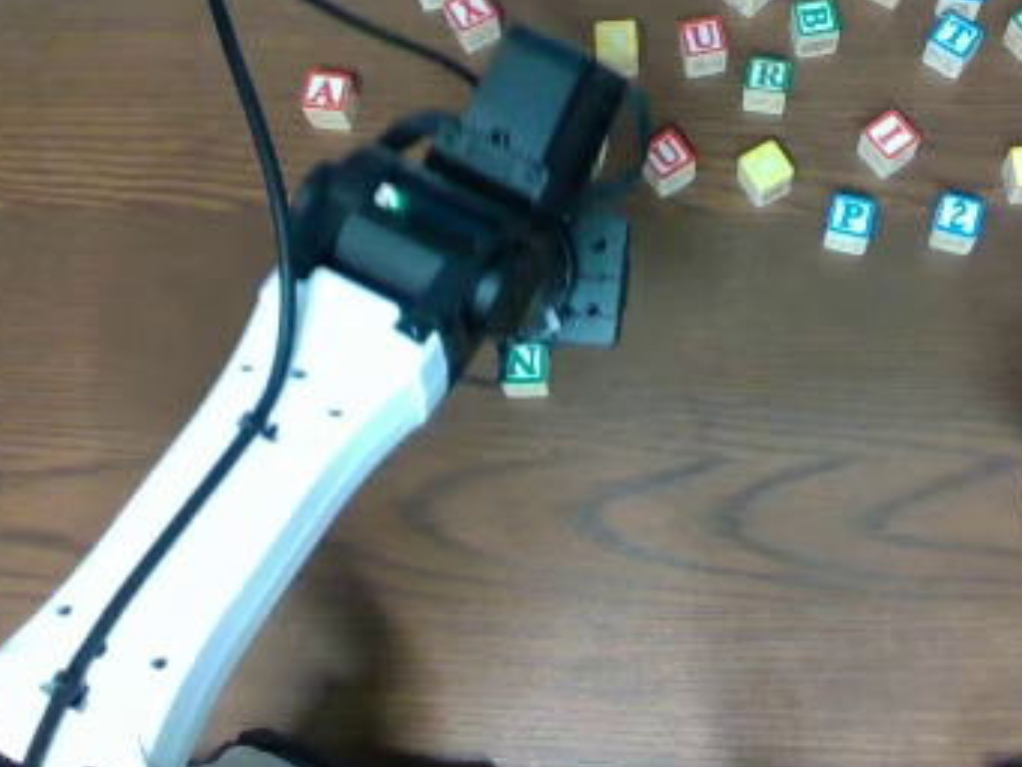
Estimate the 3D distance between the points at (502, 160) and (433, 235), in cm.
6.8
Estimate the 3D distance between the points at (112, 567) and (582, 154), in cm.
24.6
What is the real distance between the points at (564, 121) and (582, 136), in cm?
1.4
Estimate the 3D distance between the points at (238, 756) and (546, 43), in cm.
39.4
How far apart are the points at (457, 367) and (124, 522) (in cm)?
12.9
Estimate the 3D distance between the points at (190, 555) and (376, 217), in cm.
13.3
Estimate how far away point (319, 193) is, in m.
0.504
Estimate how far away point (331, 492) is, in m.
0.463
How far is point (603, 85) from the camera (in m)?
0.565
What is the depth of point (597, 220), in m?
0.664
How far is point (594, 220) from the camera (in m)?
0.664
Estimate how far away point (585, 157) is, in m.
0.572
